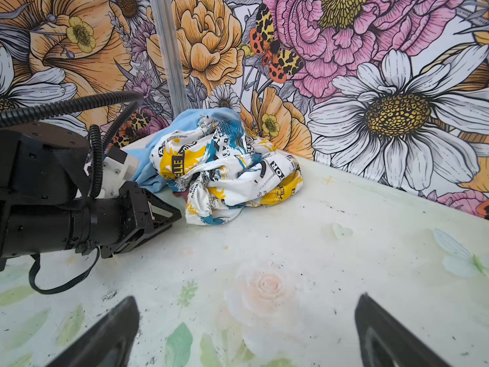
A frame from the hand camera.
[request] With columns numbered from the left edge, is the column shift that would bring the black ribbed conduit located at x=16, y=116 to the centre positive or negative?
[reply] positive
[request] If this photo were flipped horizontally, which side would the light blue cloth located at x=146, y=177 be on, left or right?
[reply] right
